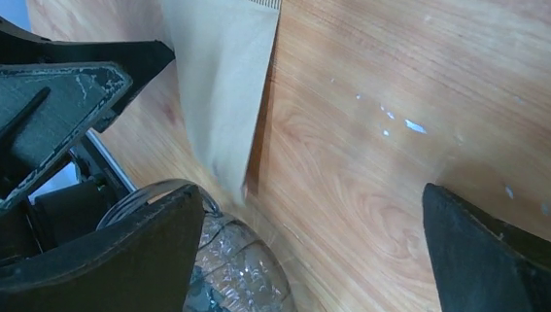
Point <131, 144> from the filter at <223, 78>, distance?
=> 0.178 meters
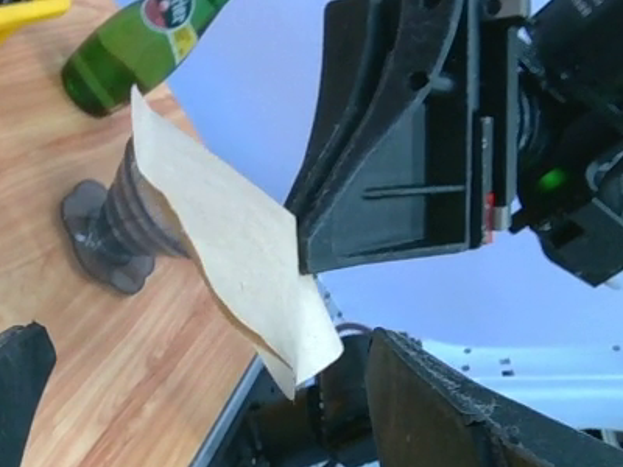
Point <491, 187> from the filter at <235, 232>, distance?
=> 0.127 meters
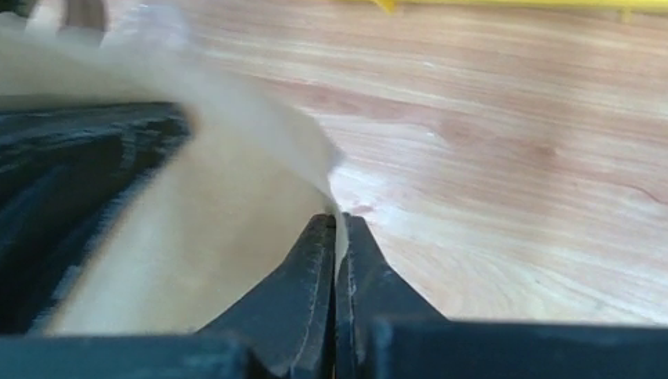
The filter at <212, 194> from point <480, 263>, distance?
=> 0.197 meters
